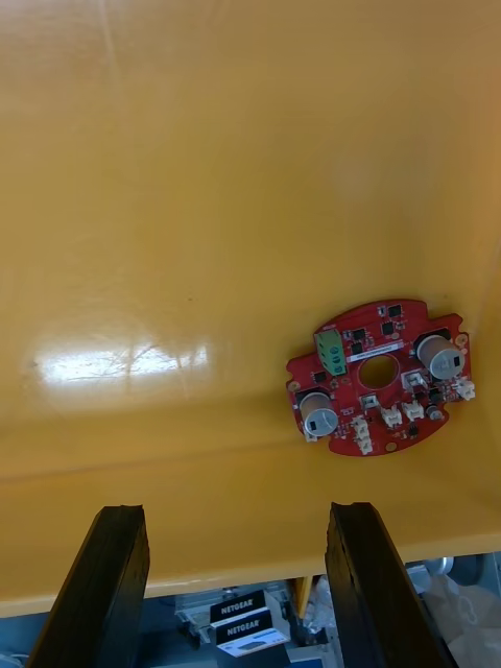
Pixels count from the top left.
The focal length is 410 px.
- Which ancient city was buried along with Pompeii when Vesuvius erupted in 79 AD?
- Herculaneum
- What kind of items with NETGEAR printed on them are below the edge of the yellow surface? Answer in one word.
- Boxes
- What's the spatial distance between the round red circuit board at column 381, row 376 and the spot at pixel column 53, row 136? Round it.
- 0.18 m.
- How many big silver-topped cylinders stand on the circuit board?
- There are two big silver-topped cylinders on the circuit board.
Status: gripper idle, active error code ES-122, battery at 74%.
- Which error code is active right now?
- The active error code is ES-122.
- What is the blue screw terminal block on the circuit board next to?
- The terminal block is green, not blue.
